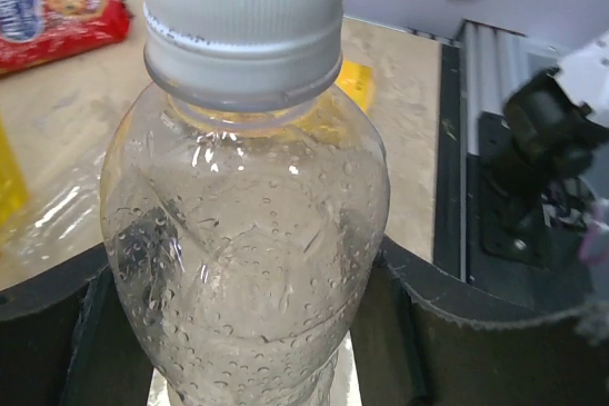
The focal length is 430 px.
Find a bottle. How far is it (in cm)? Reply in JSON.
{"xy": [246, 188], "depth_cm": 7.2}
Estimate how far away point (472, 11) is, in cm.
66.1
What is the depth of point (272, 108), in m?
0.066
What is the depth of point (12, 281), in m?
0.383
